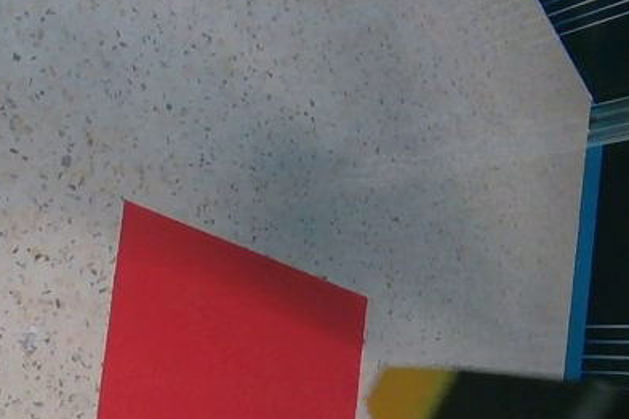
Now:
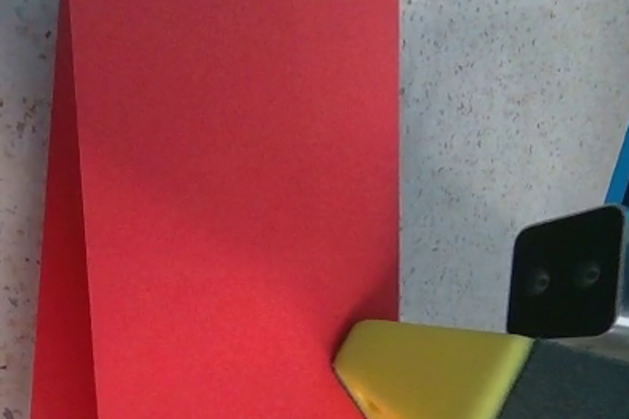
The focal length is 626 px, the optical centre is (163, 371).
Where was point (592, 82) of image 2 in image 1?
[539, 215]
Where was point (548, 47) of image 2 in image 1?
[498, 189]
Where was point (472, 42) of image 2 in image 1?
[441, 185]
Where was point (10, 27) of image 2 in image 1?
[157, 177]
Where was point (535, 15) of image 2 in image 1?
[484, 167]
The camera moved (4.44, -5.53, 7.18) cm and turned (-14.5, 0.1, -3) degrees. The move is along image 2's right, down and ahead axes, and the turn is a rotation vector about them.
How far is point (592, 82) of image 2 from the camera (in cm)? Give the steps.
Same point in image 1: (539, 215)
Lens distortion: too large to triangulate
Estimated depth: about 47.1 cm
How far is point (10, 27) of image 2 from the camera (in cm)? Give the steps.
Same point in image 1: (157, 177)
Lens distortion: small
Corrected for the turn = (157, 177) rotated by (14.5, -0.1, 3) degrees = (171, -16)
Shift in x = 171 - 10 = 161 px
Pixels from centre = 171 - 163 = 8 px
Depth = (focal length * move right - pixels from centre * move ahead) / shift = (626 * 4.44 - 8 * 7.18) / 161 = (2779.44 - 57.44) / 161 = 2722 / 161 = 16.9 cm
